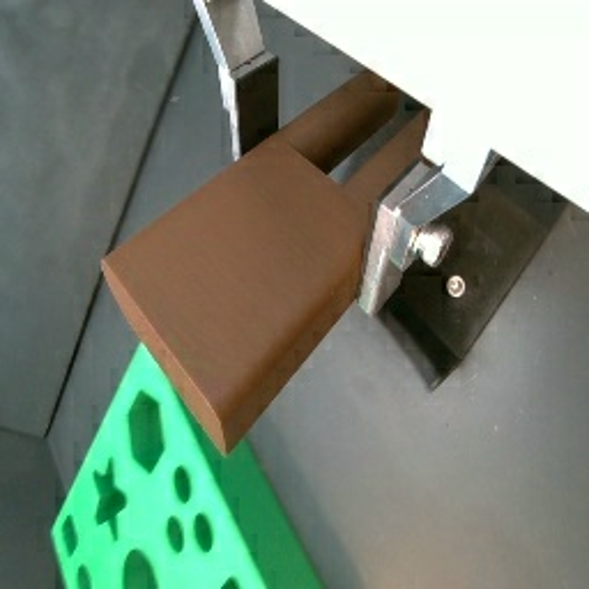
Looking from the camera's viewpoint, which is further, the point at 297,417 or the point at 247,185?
the point at 297,417

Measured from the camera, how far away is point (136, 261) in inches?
4.52

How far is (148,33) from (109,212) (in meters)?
0.15

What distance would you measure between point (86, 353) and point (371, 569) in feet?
1.24

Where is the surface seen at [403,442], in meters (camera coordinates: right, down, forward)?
(0.076, 0.072, 0.236)

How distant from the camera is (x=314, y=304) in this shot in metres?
0.11

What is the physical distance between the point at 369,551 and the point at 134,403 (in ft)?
0.69

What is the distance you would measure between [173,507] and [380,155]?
0.25 meters

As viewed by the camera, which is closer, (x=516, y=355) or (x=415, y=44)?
(x=415, y=44)

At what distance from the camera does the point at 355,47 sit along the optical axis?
83 millimetres

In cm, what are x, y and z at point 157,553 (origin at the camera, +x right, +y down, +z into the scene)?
(-10.5, 15.6, 28.9)

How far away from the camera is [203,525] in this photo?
0.27 metres

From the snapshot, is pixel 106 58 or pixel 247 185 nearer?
pixel 247 185

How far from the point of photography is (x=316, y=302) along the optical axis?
0.374 feet

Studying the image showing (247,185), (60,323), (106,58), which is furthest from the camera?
(60,323)

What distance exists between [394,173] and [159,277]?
0.315ft

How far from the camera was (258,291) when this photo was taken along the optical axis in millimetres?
112

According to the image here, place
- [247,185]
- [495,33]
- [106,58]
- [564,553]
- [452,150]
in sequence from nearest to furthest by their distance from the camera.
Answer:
[495,33], [452,150], [247,185], [564,553], [106,58]

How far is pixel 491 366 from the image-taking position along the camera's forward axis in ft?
0.69

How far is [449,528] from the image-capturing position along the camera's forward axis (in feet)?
0.72

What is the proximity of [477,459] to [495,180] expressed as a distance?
0.401 ft

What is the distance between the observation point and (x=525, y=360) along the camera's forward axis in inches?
7.90

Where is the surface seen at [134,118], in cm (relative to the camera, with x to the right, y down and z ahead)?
(-15.6, -13.7, 36.5)
